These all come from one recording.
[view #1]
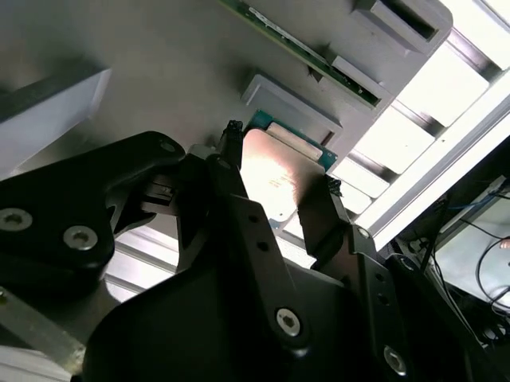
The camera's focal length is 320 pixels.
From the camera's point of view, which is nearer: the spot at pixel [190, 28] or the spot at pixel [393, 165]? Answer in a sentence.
The spot at pixel [190, 28] is nearer.
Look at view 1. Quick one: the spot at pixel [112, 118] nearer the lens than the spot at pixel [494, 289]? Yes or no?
Yes
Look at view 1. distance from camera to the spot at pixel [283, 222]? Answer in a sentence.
It's roughly 16.8 centimetres from the lens.
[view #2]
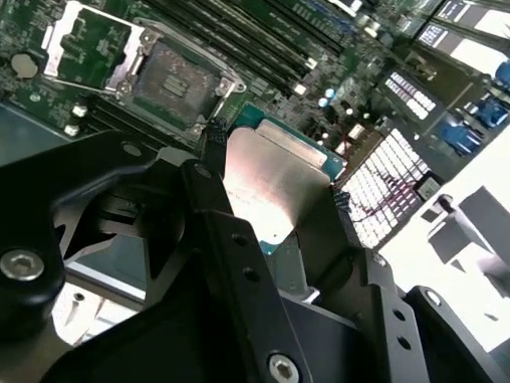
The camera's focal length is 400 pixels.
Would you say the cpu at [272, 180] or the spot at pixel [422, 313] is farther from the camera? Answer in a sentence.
That would be the cpu at [272, 180].
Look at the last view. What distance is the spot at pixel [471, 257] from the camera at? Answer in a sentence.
It's roughly 46.3 centimetres from the lens.
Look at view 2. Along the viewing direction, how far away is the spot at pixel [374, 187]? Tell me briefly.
Roughly 41.8 centimetres.
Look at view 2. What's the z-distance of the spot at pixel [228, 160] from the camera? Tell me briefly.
About 14.2 centimetres.
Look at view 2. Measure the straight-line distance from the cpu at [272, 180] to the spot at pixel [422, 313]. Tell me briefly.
About 6.7 centimetres apart.
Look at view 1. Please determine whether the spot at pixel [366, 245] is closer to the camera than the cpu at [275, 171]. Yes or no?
Yes
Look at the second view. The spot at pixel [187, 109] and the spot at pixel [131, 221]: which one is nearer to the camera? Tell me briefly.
The spot at pixel [131, 221].
